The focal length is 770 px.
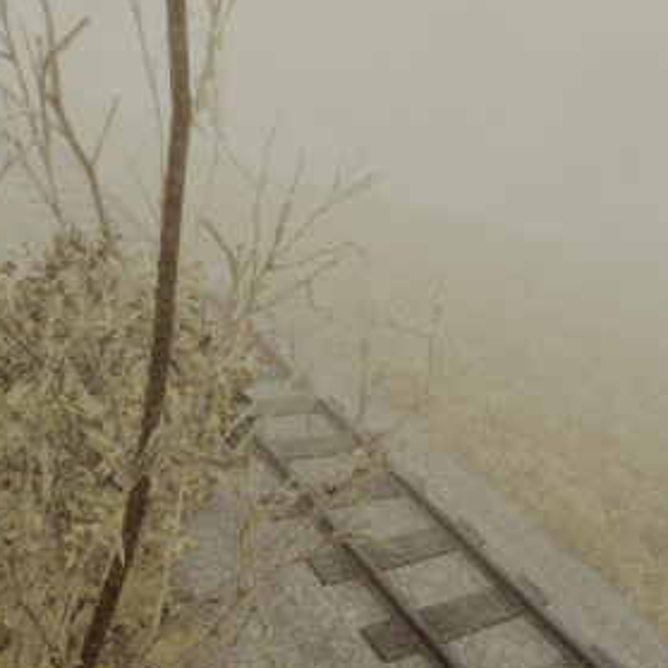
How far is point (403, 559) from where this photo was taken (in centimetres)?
905

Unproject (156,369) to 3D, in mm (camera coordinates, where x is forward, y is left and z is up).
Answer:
(3695, 826, -140)

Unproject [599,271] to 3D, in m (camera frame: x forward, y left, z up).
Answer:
(29.51, -10.40, 2.58)

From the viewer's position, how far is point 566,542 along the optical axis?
10.6m

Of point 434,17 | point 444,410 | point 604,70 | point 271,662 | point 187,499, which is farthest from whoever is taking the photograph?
point 434,17

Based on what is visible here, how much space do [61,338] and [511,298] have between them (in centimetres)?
1709

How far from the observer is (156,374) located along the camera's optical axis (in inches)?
146

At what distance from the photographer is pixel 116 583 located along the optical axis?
4.18 meters

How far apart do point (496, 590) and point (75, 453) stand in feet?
15.8

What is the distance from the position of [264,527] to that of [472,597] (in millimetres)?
2389

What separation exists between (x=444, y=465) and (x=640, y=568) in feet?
9.78

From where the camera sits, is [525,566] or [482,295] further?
[482,295]

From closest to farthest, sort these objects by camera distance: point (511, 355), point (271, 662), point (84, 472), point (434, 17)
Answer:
point (271, 662), point (84, 472), point (511, 355), point (434, 17)

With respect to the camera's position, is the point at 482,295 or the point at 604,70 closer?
the point at 482,295

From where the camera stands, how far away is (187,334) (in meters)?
7.11

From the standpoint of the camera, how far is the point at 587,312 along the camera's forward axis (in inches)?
949

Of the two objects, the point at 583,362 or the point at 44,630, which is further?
the point at 583,362

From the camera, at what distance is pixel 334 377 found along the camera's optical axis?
1344cm
